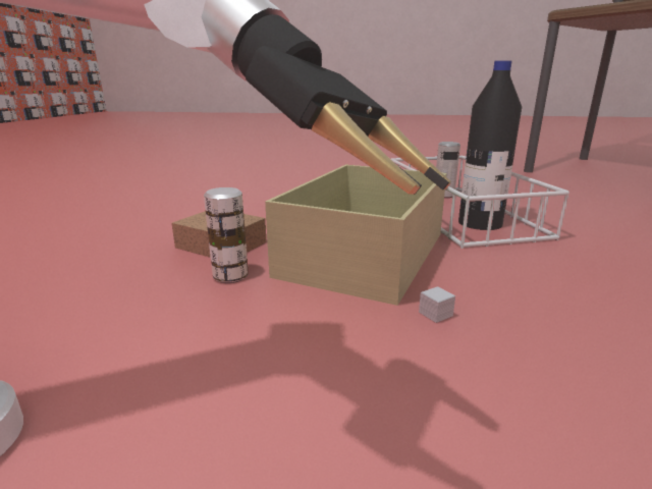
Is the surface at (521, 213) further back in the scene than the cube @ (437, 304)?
Yes.

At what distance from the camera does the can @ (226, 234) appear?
Roughly 586mm.

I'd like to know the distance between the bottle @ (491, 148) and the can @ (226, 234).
Roughly 512mm.

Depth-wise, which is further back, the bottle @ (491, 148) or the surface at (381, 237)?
The bottle @ (491, 148).

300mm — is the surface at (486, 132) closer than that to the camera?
No.

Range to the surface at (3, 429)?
Roughly 333mm.

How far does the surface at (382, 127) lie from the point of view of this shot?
Roughly 303mm.

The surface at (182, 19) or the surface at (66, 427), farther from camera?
The surface at (66, 427).

